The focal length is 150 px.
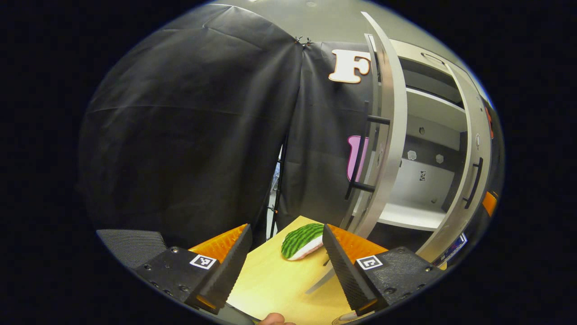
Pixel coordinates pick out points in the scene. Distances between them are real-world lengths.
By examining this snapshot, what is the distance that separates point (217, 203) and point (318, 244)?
1.355 feet

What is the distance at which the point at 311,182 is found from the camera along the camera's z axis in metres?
0.78

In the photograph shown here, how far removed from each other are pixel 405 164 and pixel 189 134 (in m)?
0.80

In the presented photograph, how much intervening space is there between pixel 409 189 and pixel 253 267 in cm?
72.7

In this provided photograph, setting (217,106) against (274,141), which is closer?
(217,106)

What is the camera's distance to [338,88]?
0.64 metres

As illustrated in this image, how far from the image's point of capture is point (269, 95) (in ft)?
1.86

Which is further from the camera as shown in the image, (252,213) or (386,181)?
(252,213)

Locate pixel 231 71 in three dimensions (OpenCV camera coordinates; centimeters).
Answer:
(-20.2, -37.4, 37.9)

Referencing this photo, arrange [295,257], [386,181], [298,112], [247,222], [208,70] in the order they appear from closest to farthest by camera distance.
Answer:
[386,181]
[208,70]
[295,257]
[247,222]
[298,112]

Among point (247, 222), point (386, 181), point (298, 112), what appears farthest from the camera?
point (298, 112)

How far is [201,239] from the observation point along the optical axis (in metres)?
0.42

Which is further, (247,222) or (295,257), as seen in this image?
(247,222)

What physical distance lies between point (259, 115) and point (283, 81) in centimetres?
27.1

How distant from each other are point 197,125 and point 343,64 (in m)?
0.82

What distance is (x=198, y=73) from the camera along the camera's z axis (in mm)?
288

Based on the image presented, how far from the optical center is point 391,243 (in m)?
0.38

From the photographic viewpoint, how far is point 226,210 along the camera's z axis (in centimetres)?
50.7

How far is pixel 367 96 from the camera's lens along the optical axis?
22.10 inches

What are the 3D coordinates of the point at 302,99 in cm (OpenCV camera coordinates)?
(8.0, -41.5, 73.2)

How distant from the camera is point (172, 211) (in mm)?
323

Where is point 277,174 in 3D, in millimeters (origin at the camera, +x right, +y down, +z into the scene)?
(-60, 60, 813)

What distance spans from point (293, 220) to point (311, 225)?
0.989ft
